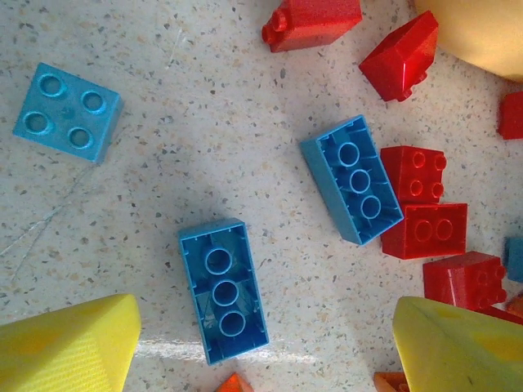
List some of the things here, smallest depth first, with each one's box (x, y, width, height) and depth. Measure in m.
- blue toy brick: [13, 63, 110, 100]; 0.128 m
- red toy brick: [262, 0, 100, 52]; 0.145 m
- blue toy brick: [179, 219, 90, 146]; 0.157 m
- red toy brick: [360, 11, 79, 90]; 0.165 m
- blue toy brick: [301, 115, 102, 130]; 0.167 m
- beige rounded object: [414, 0, 109, 82]; 0.169 m
- red toy brick: [380, 146, 67, 57]; 0.183 m
- red toy brick: [382, 203, 85, 57]; 0.188 m
- red toy brick: [423, 252, 84, 58]; 0.204 m
- red toy brick: [498, 91, 25, 49]; 0.218 m
- blue toy brick: [504, 238, 19, 45]; 0.231 m
- orange toy brick: [506, 292, 17, 26]; 0.236 m

